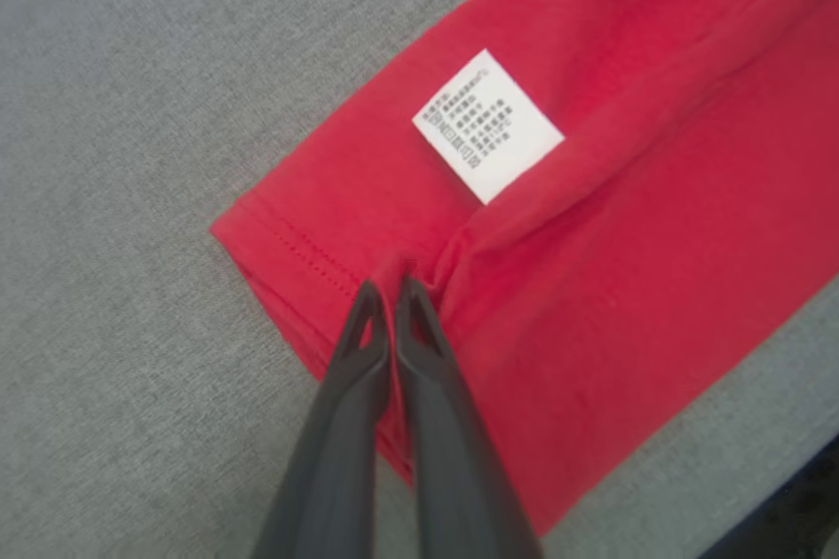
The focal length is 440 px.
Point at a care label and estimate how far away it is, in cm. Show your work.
Location: (487, 127)
Opposite edges: (446, 83), (524, 172)
Size in pixels = √((524 − 446)² + (172 − 83)²) = 118 px
Physical size ≈ 3.2 cm
Distance from the camera = focal length × physical size ÷ size in pixels = 440 × 3.2 ÷ 118 = 11.9 cm
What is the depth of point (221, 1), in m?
0.163
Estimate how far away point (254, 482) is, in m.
0.129
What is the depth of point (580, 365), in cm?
11.9
